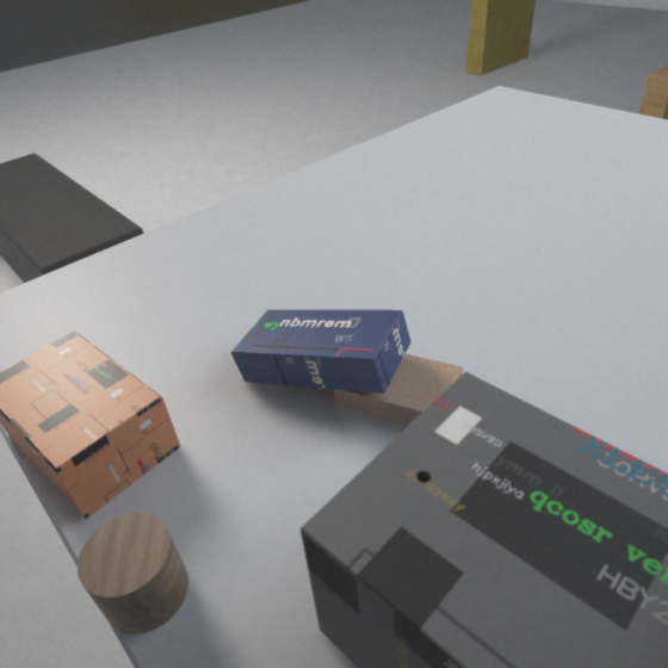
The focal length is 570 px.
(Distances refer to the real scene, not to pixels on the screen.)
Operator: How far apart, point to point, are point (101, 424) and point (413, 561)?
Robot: 0.169 metres
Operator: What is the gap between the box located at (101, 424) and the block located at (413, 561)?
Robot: 0.122 metres
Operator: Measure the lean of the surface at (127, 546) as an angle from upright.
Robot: 90 degrees
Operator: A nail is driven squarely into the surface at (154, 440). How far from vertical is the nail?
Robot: 90 degrees
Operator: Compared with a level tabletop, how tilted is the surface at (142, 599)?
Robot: 90 degrees
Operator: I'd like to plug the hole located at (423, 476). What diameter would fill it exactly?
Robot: 0.005 metres
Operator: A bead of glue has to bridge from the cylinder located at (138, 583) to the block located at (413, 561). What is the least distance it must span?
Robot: 0.059 metres
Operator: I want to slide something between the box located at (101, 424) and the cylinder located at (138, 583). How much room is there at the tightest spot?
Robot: 0.035 metres
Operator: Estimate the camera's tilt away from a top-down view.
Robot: 51 degrees
